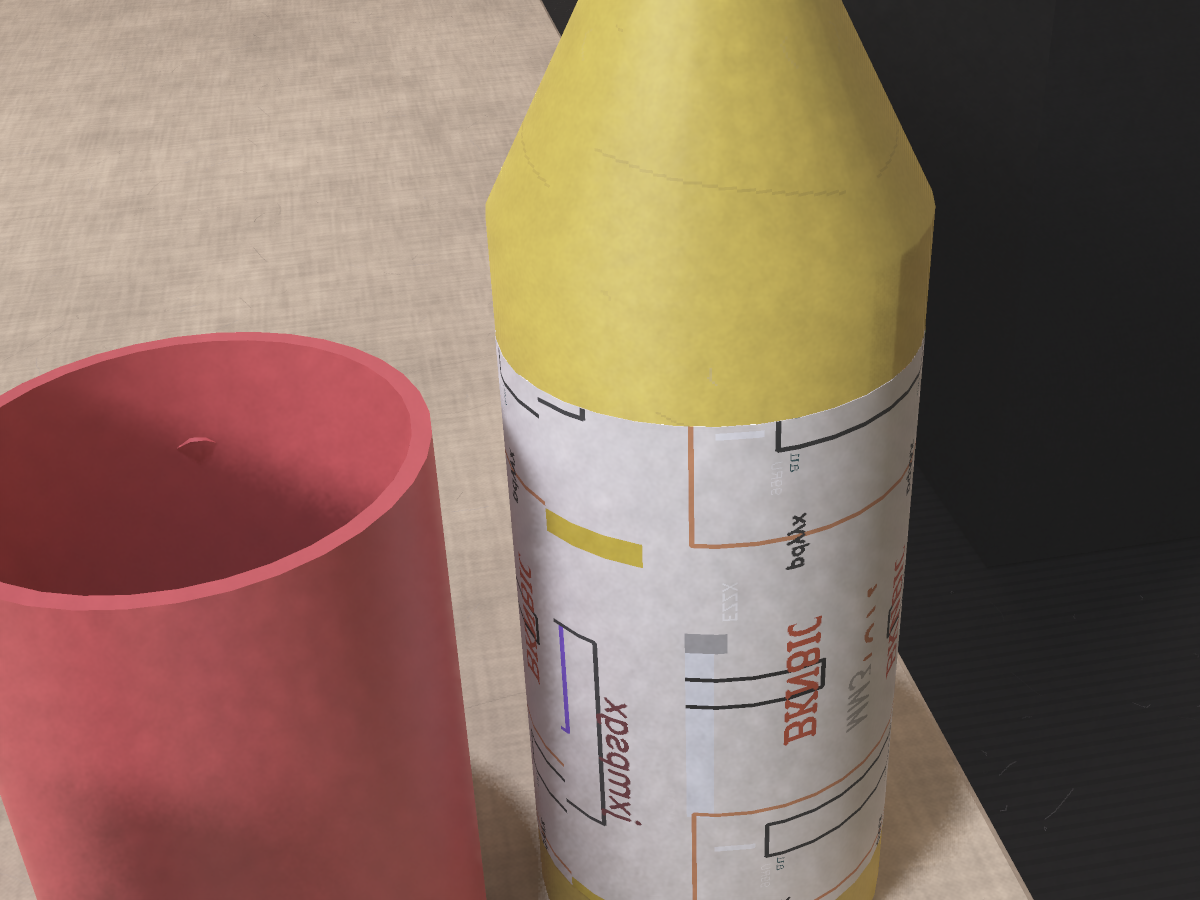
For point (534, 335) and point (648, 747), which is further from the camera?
point (648, 747)

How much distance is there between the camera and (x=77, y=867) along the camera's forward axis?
218 millimetres

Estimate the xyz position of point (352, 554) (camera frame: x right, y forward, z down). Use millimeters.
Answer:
(-33, 201, 14)

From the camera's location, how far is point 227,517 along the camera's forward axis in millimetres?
267

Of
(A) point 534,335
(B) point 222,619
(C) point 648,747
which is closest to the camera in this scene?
(B) point 222,619

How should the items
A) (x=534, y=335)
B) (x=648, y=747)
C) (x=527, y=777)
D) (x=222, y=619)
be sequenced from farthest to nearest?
(x=527, y=777)
(x=648, y=747)
(x=534, y=335)
(x=222, y=619)

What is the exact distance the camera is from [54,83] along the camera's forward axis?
0.735 meters

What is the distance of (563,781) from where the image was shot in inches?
10.31

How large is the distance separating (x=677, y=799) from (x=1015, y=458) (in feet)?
3.969

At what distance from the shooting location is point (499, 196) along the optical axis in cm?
21.9

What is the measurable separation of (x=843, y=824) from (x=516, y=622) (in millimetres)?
124

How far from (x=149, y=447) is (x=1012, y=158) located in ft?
3.742

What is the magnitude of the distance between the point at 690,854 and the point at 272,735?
0.083 m

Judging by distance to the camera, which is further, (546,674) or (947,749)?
(947,749)

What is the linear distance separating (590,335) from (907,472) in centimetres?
6.1

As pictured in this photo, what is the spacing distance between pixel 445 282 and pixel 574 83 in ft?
1.073

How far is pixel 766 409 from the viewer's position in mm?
207

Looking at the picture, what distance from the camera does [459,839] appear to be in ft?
0.815

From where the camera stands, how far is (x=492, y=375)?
46.9 cm

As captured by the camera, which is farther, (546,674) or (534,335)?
(546,674)

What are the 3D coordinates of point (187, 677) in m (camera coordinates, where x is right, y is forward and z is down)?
(-0.054, 0.195, 0.030)

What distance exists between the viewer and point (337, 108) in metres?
0.687

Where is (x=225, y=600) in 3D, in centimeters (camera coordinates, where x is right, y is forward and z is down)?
(-4.8, 19.1, 1.9)
